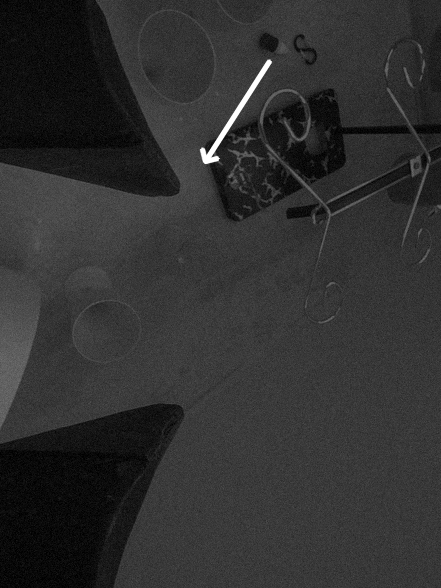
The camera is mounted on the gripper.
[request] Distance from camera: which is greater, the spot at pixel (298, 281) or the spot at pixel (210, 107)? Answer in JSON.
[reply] {"answer": "spot at pixel (298, 281)"}
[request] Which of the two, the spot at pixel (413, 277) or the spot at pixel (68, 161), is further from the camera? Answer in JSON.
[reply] {"answer": "spot at pixel (413, 277)"}
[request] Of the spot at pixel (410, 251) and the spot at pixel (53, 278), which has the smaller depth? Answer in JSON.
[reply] {"answer": "spot at pixel (53, 278)"}
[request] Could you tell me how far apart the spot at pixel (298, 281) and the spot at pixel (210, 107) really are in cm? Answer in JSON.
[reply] {"answer_cm": 38}
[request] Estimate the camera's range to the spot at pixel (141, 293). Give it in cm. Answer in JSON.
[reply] {"answer_cm": 62}
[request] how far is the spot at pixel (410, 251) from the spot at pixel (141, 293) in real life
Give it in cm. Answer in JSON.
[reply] {"answer_cm": 63}
